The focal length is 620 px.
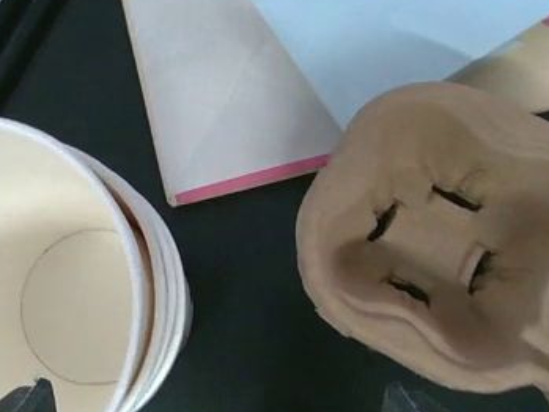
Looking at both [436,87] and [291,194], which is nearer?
[436,87]

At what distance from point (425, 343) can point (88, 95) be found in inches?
8.28

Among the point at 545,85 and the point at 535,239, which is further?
the point at 545,85

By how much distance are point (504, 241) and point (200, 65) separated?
16.1 centimetres

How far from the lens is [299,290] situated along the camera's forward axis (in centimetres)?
29.5

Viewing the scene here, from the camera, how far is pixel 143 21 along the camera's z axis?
311 millimetres

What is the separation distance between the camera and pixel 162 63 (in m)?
0.306

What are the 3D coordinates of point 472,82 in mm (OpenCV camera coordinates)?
(96, -60, 310)

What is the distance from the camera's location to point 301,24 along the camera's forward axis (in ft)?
0.956

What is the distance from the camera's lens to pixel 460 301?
265 millimetres

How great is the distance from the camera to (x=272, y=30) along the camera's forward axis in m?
0.292

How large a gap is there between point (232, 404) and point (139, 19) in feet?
0.643

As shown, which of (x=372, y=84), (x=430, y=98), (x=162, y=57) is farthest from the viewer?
(x=162, y=57)

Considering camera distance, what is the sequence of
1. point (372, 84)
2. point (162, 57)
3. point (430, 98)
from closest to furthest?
point (430, 98) < point (372, 84) < point (162, 57)

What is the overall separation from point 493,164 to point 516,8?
86 mm

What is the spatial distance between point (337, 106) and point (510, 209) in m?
0.085

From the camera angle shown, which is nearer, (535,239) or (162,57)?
(535,239)

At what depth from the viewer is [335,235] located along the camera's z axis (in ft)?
0.809

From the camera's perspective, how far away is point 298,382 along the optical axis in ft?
0.940

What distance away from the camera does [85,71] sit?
12.76 inches

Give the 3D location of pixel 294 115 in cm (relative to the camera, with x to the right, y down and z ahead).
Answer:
(0.9, -4.3, 29.6)

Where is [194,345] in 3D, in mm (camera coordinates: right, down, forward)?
(-38, 66, 290)

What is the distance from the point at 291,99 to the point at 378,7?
0.058 metres
